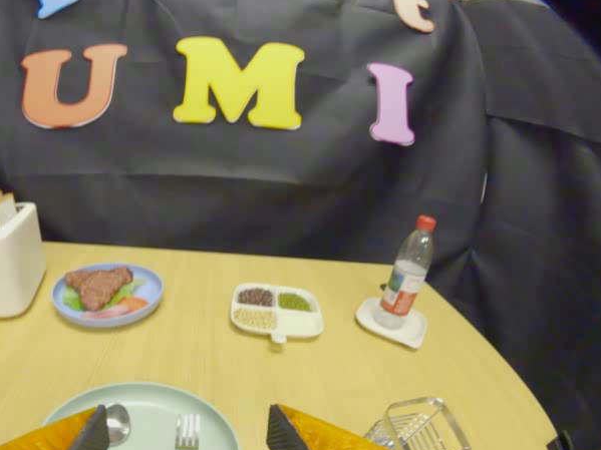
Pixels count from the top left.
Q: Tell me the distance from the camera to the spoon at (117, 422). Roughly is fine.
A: 0.23 meters.
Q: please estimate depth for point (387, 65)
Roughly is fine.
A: 0.92 meters.
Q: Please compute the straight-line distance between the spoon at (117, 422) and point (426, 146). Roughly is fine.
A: 1.13 meters.
